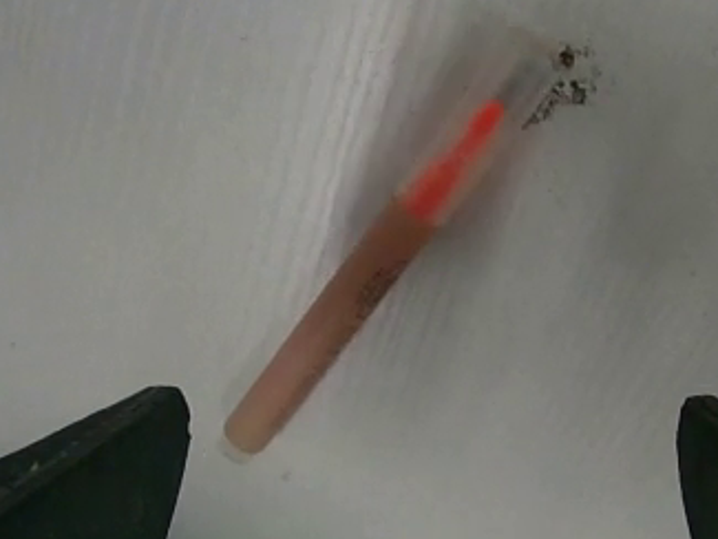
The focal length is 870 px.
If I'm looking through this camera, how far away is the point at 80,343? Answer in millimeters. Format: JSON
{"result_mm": 218}

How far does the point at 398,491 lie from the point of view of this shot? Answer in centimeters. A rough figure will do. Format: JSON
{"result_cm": 20}

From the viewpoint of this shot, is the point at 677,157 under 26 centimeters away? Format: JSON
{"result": true}

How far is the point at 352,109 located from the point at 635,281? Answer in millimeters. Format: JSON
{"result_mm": 65}

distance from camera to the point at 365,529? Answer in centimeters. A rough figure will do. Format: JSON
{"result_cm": 21}

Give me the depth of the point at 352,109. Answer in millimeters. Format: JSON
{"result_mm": 172}

